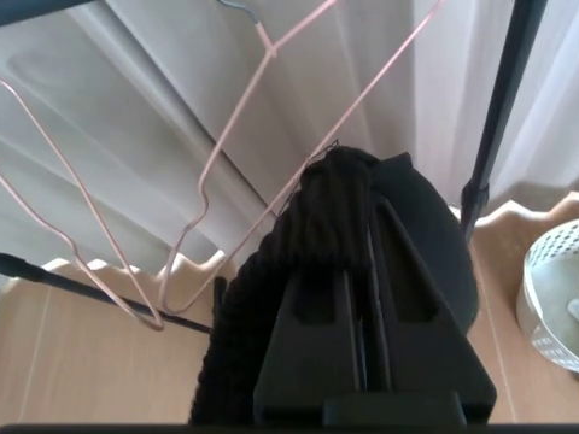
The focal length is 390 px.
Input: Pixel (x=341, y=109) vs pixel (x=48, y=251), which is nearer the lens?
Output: pixel (x=341, y=109)
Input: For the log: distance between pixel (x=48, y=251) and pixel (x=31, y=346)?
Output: around 467 mm
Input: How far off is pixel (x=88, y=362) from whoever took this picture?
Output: around 1487 mm
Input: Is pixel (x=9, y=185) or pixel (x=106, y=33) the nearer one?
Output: pixel (x=106, y=33)
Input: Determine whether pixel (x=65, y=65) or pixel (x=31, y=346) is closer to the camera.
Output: pixel (x=65, y=65)
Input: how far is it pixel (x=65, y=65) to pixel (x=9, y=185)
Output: around 500 mm
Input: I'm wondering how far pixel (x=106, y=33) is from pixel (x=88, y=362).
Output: around 1313 mm
